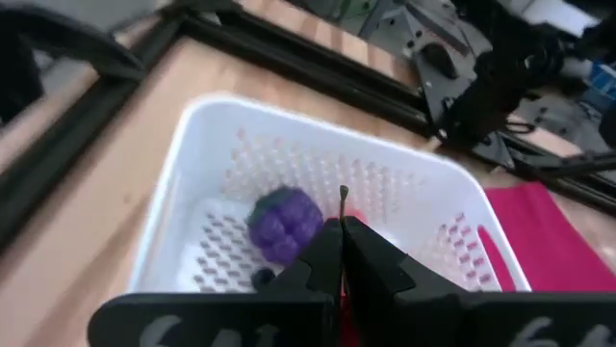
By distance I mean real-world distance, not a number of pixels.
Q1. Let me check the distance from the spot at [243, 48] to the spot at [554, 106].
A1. approximately 414.6 cm

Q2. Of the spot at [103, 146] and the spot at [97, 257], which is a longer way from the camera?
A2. the spot at [103, 146]

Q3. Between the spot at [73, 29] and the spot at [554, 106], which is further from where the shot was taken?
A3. the spot at [554, 106]

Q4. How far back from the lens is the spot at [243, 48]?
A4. approximately 33.1 cm

